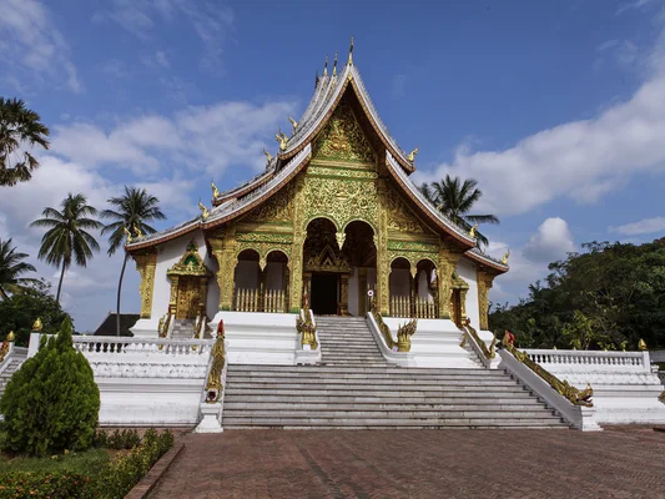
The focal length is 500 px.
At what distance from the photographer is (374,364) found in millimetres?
12665

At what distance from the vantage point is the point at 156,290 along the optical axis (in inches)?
688

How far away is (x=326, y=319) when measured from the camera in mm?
15937

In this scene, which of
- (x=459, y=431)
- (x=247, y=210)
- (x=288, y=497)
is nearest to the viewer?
(x=288, y=497)

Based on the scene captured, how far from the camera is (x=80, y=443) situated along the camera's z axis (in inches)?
260

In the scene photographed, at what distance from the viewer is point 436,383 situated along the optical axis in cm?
1154

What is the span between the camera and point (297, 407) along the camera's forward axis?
9922 mm

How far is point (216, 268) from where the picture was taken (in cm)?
1796

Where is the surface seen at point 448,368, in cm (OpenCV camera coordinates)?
(293, 300, 1270)

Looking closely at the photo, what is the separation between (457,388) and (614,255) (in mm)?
39703

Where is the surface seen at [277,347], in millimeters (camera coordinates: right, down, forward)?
(-1555, 2768, 14168)

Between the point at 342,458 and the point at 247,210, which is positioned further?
the point at 247,210

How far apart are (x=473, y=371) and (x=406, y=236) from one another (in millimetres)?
5909

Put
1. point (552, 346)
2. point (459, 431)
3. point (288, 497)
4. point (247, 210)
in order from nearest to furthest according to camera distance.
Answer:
point (288, 497) → point (459, 431) → point (247, 210) → point (552, 346)

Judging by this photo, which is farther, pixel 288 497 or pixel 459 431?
pixel 459 431

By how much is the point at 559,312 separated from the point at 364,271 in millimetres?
27132

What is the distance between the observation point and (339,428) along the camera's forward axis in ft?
30.9

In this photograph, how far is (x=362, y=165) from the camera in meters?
17.7

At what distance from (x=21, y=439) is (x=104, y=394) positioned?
3.89m

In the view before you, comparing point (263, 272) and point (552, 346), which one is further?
point (552, 346)

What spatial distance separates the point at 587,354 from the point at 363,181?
871cm

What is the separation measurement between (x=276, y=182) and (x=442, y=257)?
20.2 feet

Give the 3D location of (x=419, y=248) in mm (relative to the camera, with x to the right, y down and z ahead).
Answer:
(2979, -24, 17168)
